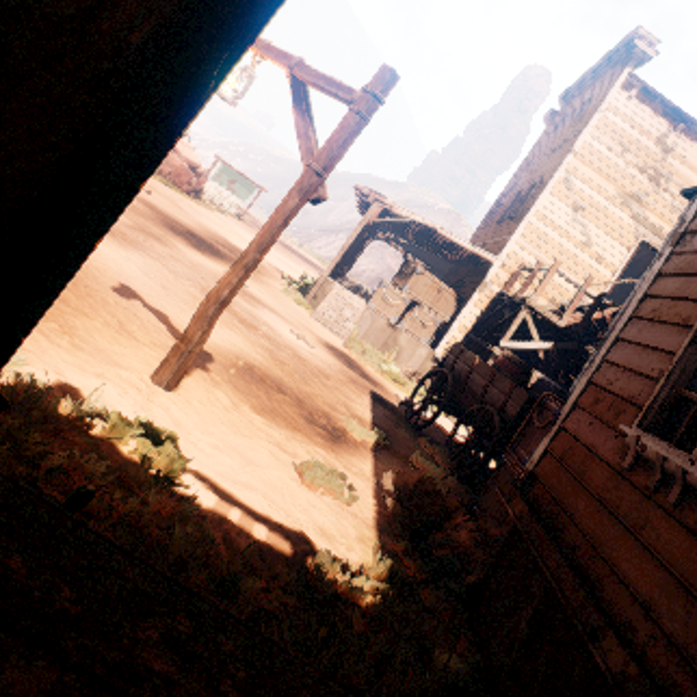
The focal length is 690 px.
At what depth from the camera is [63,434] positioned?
4573mm

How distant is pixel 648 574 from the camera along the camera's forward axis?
11.6 feet

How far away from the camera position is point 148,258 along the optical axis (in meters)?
11.5

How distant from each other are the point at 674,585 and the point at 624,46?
2026cm

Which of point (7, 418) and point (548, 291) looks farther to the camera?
point (548, 291)

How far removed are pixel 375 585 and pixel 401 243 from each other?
28748mm

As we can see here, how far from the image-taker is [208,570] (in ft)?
12.9

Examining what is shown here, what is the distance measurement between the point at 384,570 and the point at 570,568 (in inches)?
62.7

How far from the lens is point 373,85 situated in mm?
5948

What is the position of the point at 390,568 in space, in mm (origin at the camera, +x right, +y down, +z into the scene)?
(380, 1645, 5753)

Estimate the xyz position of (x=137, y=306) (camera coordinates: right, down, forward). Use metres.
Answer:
(-2.31, -0.55, 8.38)

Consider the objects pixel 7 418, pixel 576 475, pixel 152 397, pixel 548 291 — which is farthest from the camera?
pixel 548 291

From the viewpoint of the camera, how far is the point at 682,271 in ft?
16.4

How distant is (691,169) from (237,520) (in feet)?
62.6

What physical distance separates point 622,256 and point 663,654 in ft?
59.5

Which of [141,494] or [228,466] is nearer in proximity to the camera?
[141,494]

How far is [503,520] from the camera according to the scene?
7960mm

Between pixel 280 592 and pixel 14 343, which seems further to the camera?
pixel 280 592

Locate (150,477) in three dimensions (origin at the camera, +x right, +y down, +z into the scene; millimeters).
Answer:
(-1159, 736, 4723)

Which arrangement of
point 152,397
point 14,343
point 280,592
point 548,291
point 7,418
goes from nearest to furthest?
point 14,343, point 7,418, point 280,592, point 152,397, point 548,291

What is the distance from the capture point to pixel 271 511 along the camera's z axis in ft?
17.6

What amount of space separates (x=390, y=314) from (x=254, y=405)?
1253cm

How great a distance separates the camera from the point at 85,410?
4739 mm
